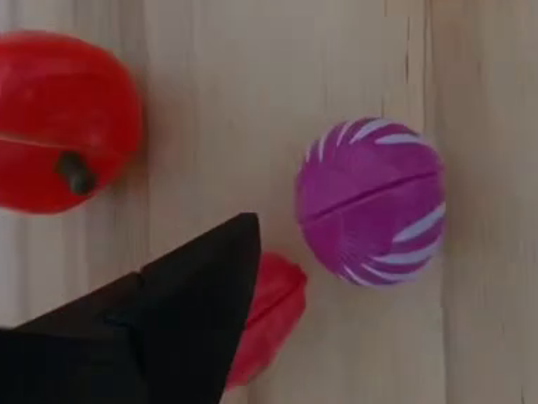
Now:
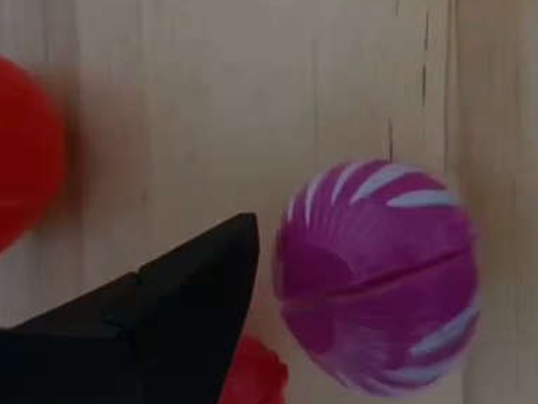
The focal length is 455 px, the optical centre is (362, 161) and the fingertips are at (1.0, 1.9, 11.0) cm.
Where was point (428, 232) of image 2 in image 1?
[403, 160]
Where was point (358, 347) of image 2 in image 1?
[354, 243]
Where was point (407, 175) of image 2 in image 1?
[390, 125]
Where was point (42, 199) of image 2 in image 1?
[129, 154]
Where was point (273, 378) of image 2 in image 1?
[295, 278]
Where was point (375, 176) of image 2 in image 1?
[367, 126]
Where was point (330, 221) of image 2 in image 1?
[336, 157]
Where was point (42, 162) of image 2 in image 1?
[131, 126]
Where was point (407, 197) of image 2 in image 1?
[389, 138]
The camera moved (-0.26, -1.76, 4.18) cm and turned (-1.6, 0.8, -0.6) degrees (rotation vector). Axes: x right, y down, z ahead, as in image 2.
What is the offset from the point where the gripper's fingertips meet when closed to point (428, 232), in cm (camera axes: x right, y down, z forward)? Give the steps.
Same point in image 1: (403, 160)
Lens distortion: small
Without the rotation = (403, 160) rotated by (1.6, -0.8, 0.6) degrees = (397, 148)
Shift in y = 148 - 232 = -84 px
Pixels from centre = 148 - 161 = -13 px
Depth = (focal length * move down - pixels from centre * move ahead) / shift = (455 * (-1.76) - (-13) * 4.18) / (-84) = (-800.8 - (-54.34)) / (-84) = -746.46 / (-84) = 8.9 cm
Right of the camera = (x - centre x) * depth / focal length = (428 - 362) * 8.9 / 455 = 1.3 cm
Down from the camera = (y - centre y) * depth / focal length = (232 - 161) * 8.9 / 455 = 1.4 cm
Offset = (right, down, depth) - fingertips = (1.3, 1.4, 8.9) - (1.0, 1.9, 11.0) = (0.3, -0.5, -2.1) cm
Would closing now pinch that exact spot? maybe
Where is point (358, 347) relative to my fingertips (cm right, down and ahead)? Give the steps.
Same point in image 1: (354, 243)
Lens distortion: small
Without the rotation = (354, 243) rotated by (1.6, -0.8, 0.6) degrees = (347, 230)
Shift in y = 230 - 347 = -117 px
Pixels from centre = 230 - 161 = 69 px
Depth = (focal length * move down - pixels from centre * move ahead) / shift = (455 * (-1.76) - 69 * 4.18) / (-117) = (-800.8 - 288.42) / (-117) = -1089.22 / (-117) = 9.3 cm
Right of the camera = (x - centre x) * depth / focal length = (358 - 362) * 9.3 / 455 = -0.1 cm
Down from the camera = (y - centre y) * depth / focal length = (347 - 161) * 9.3 / 455 = 3.8 cm
Offset = (right, down, depth) - fingertips = (-0.1, 3.8, 9.3) - (1.0, 1.9, 11.0) = (-1.1, 1.9, -1.7) cm
Would closing now pinch that exact spot? maybe
